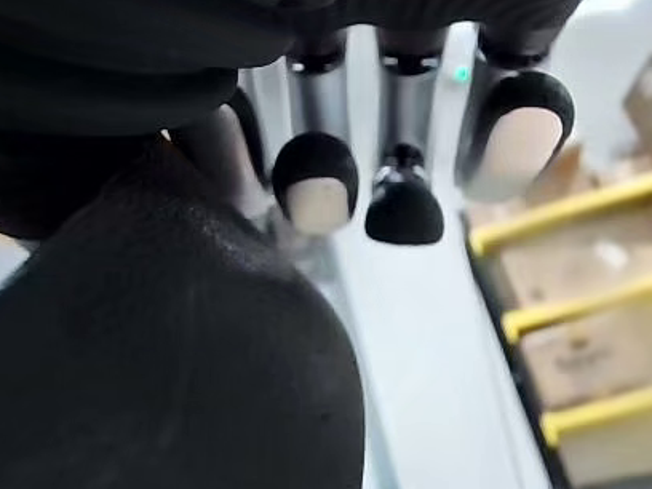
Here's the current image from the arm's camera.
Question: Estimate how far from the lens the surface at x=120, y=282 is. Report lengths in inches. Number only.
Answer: 2.3

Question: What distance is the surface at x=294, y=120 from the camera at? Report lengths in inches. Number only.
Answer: 4.6

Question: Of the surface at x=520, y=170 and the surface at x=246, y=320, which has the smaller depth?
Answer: surface at x=246, y=320

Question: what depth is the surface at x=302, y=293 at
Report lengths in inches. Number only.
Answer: 3.1

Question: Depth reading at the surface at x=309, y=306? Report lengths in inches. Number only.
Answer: 3.0

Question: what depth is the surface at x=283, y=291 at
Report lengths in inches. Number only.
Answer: 2.9

